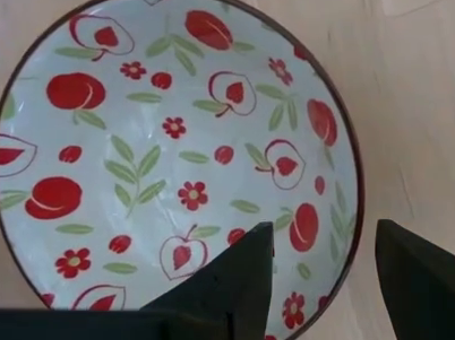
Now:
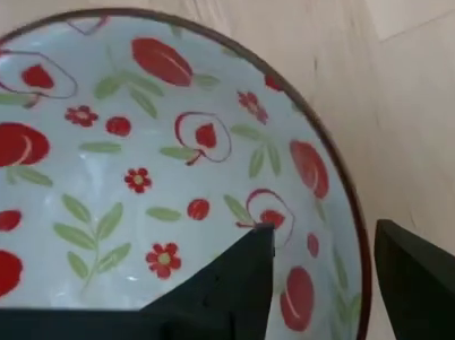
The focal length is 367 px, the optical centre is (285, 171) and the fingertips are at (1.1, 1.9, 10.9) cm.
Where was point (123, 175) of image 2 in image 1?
[162, 122]
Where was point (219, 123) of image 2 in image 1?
[247, 82]
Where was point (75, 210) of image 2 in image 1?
[121, 150]
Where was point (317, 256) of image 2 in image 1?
[322, 194]
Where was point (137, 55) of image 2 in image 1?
[189, 24]
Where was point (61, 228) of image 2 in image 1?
[110, 164]
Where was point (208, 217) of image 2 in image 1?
[232, 162]
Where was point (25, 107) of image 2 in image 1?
[91, 61]
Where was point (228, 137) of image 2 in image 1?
[253, 94]
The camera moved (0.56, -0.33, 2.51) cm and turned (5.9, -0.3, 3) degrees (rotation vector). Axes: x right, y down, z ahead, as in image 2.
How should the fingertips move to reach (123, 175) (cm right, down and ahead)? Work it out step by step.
Match in image 1: (162, 122)
Lens distortion: small
Corrected for the turn = (162, 122) rotated by (-5.9, 0.3, -3) degrees = (164, 166)
Disparity in x = 164 − 123 = 41 px
Pixels from centre = 164 − 285 = -121 px
Depth = (focal length × move right − pixels from centre × move ahead) / disparity = (367 × 0.56 − (-121) × 2.51) / 41 = (205.52 − (-303.71)) / 41 = 509.23 / 41 = 12.4 cm
Right of the camera = (x − centre x) × depth / focal length = (123 − 285) × 12.4 / 367 = -5.5 cm
Down from the camera = (y − centre y) × depth / focal length = (175 − 171) × 12.4 / 367 = 0.1 cm
Offset = (right, down, depth) − fingertips = (-5.5, 0.1, 12.4) − (1.1, 1.9, 10.9) = (-6.6, -1.8, 1.5) cm
Would closing now pinch that exact spot? no
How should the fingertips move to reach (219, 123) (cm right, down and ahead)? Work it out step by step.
Match in image 1: (247, 82)
Lens distortion: small
Corrected for the turn = (247, 82) rotated by (-5.9, 0.3, -3) degrees = (246, 123)
Disparity in x = 246 − 219 = 27 px
Pixels from centre = 246 − 285 = -39 px
Depth = (focal length × move right − pixels from centre × move ahead) / disparity = (367 × 0.56 − (-39) × 2.51) / 27 = (205.52 − (-97.89)) / 27 = 303.41 / 27 = 11.2 cm
Right of the camera = (x − centre x) × depth / focal length = (219 − 285) × 11.2 / 367 = -2.0 cm
Down from the camera = (y − centre y) × depth / focal length = (123 − 171) × 11.2 / 367 = -1.5 cm
Offset = (right, down, depth) − fingertips = (-2.0, -1.5, 11.2) − (1.1, 1.9, 10.9) = (-3.1, -3.4, 0.3) cm
Would closing now pinch that exact spot? no
